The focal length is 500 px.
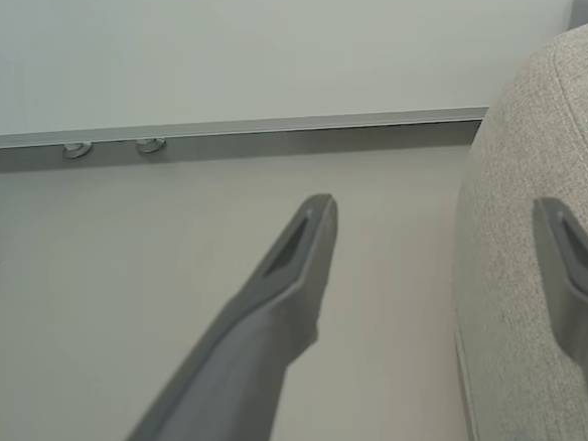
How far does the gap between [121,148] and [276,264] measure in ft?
2.345

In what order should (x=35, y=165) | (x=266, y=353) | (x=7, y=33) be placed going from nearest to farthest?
1. (x=266, y=353)
2. (x=7, y=33)
3. (x=35, y=165)

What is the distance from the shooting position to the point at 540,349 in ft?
0.585

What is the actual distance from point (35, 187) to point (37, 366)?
0.901 ft

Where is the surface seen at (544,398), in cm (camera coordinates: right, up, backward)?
(9.0, -6.6, -17.2)

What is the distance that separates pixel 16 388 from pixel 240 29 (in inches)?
16.05

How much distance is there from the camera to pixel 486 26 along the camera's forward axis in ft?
1.603

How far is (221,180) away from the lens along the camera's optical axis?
0.679 metres

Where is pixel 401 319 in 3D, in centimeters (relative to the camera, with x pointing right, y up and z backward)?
(10.7, -10.1, -49.8)

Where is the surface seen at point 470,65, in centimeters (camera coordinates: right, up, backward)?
(19.9, 17.6, -52.9)

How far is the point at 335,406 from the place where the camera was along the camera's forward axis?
0.462 metres

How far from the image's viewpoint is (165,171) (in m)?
0.710

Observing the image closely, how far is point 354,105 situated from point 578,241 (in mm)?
526

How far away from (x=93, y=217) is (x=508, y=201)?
57.0 centimetres

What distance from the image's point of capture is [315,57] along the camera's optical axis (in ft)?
1.796

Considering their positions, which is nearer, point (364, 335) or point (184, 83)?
point (364, 335)

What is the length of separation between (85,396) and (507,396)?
1.415 ft

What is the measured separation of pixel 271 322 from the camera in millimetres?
83

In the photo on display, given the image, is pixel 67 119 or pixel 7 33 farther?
pixel 67 119

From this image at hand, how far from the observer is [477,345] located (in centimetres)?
25.9

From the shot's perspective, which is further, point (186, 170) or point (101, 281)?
point (186, 170)

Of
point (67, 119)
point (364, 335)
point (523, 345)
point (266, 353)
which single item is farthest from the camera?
point (67, 119)

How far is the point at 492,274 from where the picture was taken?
22.9 centimetres
